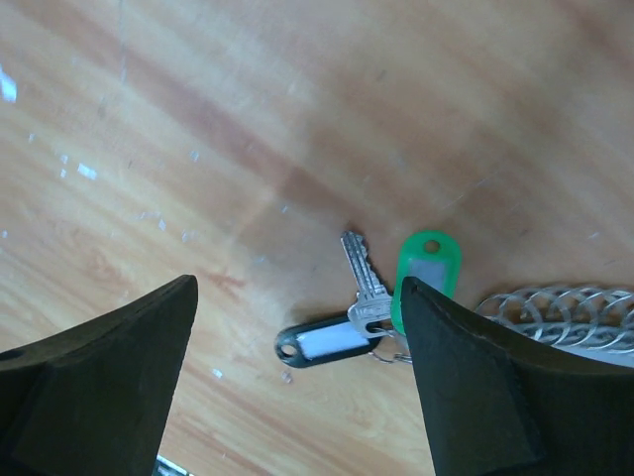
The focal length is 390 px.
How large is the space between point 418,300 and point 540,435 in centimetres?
6.7

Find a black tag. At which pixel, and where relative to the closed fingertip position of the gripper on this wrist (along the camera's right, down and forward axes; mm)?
[319, 343], offset (9, 30, 28)

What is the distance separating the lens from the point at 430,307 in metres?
0.11

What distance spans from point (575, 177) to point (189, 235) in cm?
14.4

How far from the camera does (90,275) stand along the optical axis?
0.653 ft

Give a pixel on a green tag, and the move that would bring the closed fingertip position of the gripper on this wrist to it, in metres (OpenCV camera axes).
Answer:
(427, 270), offset (0.048, -0.007, -0.007)

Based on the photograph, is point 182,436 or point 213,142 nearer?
point 213,142

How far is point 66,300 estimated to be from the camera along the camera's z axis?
21.7 centimetres

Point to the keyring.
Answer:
(560, 312)

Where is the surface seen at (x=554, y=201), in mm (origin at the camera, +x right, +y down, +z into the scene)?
(76, -11, 122)

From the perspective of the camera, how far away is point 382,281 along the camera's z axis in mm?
155

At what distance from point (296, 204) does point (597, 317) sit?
0.385ft

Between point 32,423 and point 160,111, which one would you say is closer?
point 32,423

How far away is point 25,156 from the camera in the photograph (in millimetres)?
167

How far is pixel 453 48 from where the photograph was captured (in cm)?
10.6

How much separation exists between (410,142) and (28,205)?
0.586 feet

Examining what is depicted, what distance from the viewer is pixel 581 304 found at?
0.14m

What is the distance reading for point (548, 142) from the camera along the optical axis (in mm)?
113

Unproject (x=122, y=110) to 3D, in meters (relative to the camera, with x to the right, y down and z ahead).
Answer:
(-0.071, -0.047, 0.143)

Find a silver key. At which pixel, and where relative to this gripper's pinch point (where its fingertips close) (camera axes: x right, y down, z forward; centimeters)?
[364, 281], offset (2.6, -0.1, 0.6)
